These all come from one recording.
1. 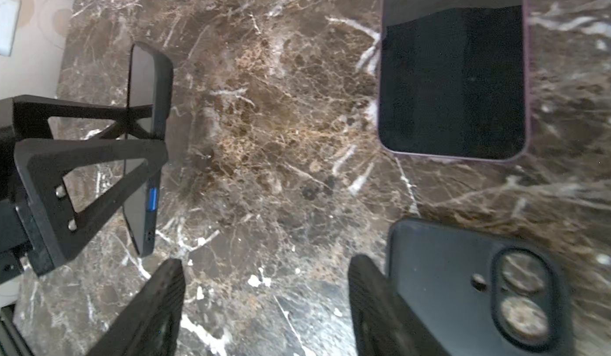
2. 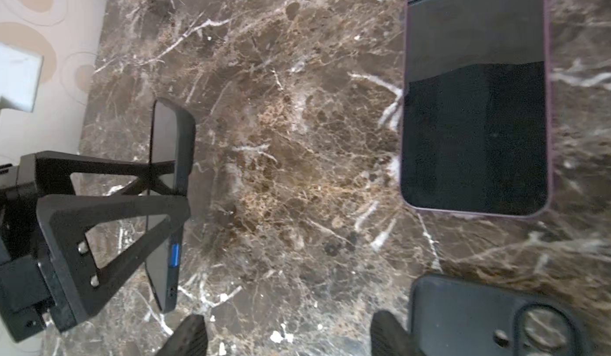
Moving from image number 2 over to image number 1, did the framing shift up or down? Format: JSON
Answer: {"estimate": "down"}
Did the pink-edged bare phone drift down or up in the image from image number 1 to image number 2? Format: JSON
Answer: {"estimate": "down"}
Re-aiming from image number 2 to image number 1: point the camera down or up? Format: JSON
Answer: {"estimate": "down"}
